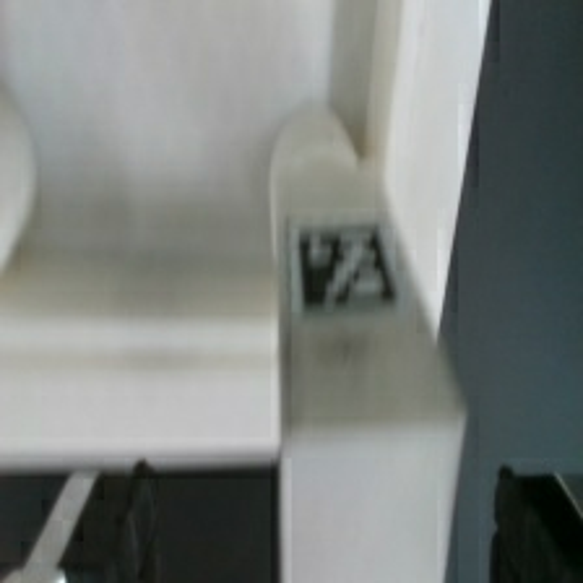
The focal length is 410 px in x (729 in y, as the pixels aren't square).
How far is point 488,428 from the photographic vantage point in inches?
8.13

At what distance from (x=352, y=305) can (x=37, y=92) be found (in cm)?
12.1

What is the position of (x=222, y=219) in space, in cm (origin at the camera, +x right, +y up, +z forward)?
(-2.9, 1.5, 16.1)

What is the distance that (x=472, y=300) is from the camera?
187mm

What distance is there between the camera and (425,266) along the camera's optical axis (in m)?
0.15

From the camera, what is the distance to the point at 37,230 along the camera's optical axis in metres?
0.15

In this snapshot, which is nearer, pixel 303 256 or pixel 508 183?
pixel 303 256

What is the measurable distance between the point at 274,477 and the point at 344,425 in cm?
13.6

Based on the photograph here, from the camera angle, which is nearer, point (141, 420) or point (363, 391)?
point (363, 391)

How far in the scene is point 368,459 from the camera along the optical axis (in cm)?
7.2

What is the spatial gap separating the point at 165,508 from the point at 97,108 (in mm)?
108

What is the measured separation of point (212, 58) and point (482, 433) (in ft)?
0.53

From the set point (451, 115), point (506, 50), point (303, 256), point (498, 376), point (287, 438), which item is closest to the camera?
point (287, 438)

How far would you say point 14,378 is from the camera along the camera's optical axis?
13.9 centimetres

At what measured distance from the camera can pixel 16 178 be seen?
0.14 m

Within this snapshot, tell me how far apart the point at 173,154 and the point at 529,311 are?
16.2cm

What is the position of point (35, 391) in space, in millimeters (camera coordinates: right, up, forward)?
(-89, -20, 141)

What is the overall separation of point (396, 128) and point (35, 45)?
0.396ft

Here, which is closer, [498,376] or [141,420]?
[141,420]

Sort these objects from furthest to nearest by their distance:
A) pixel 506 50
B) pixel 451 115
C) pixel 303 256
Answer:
pixel 506 50 > pixel 451 115 > pixel 303 256

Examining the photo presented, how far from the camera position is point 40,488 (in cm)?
18.6

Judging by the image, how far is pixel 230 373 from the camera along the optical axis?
5.83 inches

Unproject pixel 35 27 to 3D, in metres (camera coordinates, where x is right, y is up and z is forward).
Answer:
(-0.086, 0.048, 0.136)
